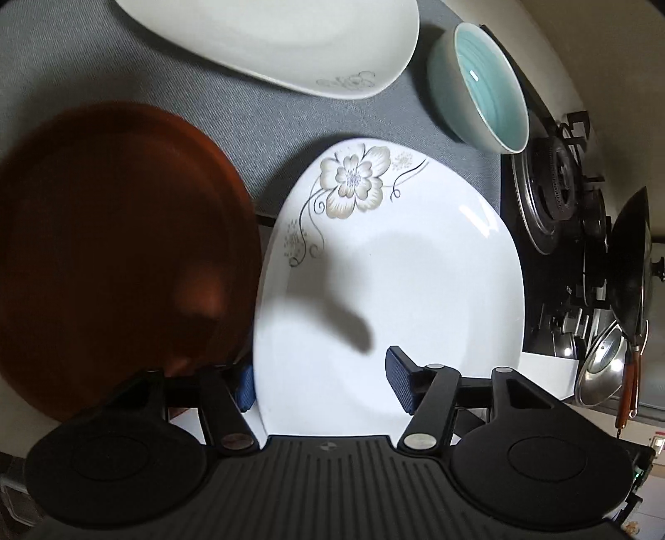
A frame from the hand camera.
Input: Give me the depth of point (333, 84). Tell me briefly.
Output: Somewhere near 154mm.
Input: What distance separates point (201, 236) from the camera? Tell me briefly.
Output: The camera is 139mm from point (201, 236).
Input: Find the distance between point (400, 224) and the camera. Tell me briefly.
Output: Its depth is about 191mm.
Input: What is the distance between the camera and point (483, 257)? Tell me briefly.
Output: About 220mm from the camera.
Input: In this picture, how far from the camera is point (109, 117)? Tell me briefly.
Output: I'd estimate 103mm.
